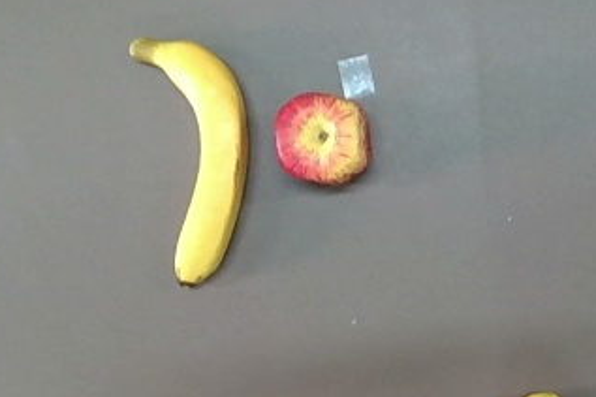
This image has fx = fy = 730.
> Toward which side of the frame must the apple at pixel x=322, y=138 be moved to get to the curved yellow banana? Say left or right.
Left.
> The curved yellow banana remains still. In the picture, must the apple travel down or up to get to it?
Up.
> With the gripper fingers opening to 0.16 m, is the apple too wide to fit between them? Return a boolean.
False
